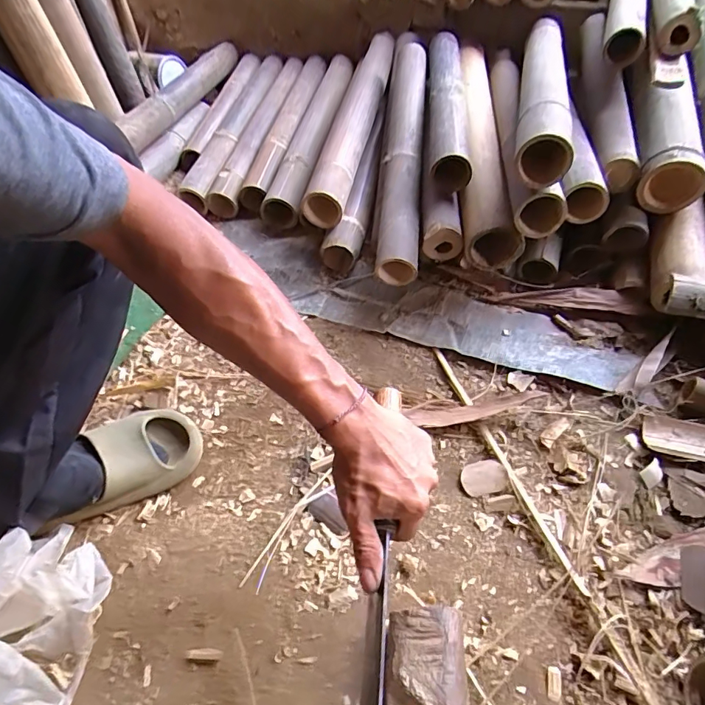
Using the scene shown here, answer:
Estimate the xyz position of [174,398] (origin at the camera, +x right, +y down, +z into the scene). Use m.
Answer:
(-0.246, 0.064, 0.640)

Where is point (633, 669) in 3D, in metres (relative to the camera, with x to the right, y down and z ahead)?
(0.260, 0.295, 0.418)

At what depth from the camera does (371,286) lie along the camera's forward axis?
2.410ft

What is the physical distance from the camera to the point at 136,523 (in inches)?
21.43

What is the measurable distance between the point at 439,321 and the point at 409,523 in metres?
0.383

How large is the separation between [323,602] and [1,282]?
416mm

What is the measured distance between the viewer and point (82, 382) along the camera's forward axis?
1.506ft

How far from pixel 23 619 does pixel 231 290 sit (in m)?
0.398

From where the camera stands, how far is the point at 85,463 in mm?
530

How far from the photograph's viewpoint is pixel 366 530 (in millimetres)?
356

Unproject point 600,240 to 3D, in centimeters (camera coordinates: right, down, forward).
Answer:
(37.9, -17.0, 70.2)

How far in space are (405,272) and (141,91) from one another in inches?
33.71

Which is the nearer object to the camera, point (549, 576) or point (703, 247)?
point (549, 576)

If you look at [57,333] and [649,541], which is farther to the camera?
[649,541]

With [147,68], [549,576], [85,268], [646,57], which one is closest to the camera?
[85,268]

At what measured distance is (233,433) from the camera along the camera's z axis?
2.034ft

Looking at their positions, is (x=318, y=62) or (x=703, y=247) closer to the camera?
(x=703, y=247)

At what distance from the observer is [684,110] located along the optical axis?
0.656m

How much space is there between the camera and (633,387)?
0.594 meters

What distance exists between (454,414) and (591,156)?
0.399m

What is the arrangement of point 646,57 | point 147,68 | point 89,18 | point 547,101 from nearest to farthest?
point 547,101
point 646,57
point 89,18
point 147,68

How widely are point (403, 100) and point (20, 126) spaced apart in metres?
0.708

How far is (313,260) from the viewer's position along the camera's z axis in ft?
2.465
